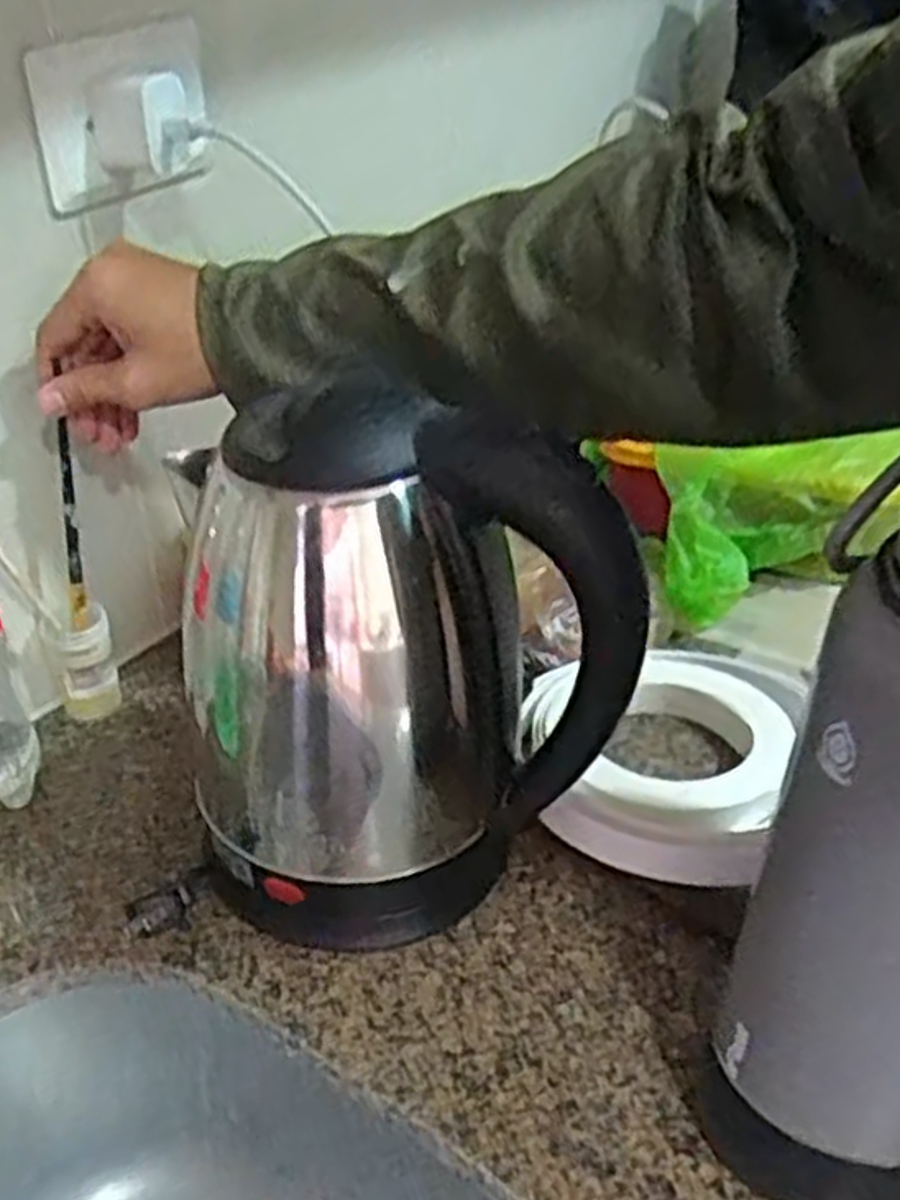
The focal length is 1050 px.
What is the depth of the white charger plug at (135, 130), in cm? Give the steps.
Edges: (87, 124), (194, 124)
Physical size ≈ 5.5 cm
Size in pixels = 194 - 87 = 107 px
Depth = focal length × physical size / size in pixels = 1050 × 5.5 / 107 = 54.0 cm
